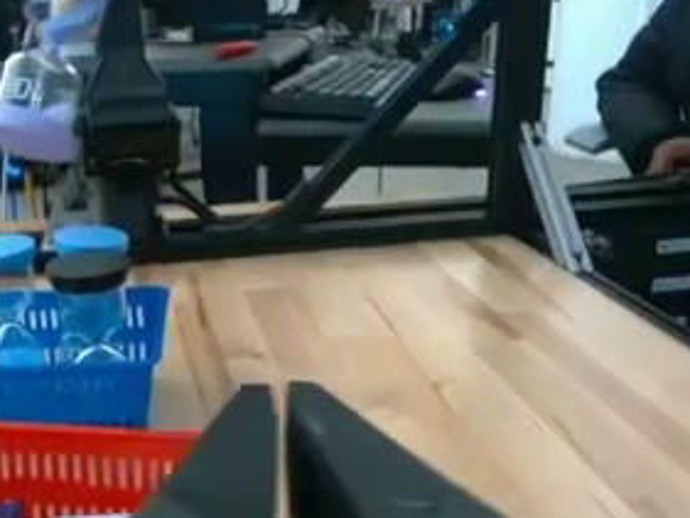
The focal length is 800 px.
Question: From the camera, how far is pixel (x=1, y=23) (centimeters)?
Answer: I'd say 107.6 cm.

Question: What's the depth to pixel (x=379, y=354) (centimeters)?
Answer: Its depth is about 54.7 cm.

Question: Pixel (x=202, y=138) farther than pixel (x=217, y=239) by (centimeters)?
Answer: Something like 30.3 cm.

Question: Between pixel (x=217, y=239) and pixel (x=202, y=138), what's the distance (centimeters)?
Answer: Best guess: 34.0 cm.

Question: Which of pixel (x=320, y=52) and pixel (x=450, y=408) is at the greater distance from the camera?
Answer: Pixel (x=320, y=52), by depth.

Question: More than 37 cm between the camera and pixel (x=430, y=411)?
Answer: yes

Question: Between pixel (x=450, y=408) and pixel (x=1, y=23), how far is it (centimeters)?
Answer: It's about 91.4 cm.

Question: How far off is pixel (x=320, y=52) from pixel (x=430, y=411) (centimeters)?
Answer: My estimate is 97.2 cm.

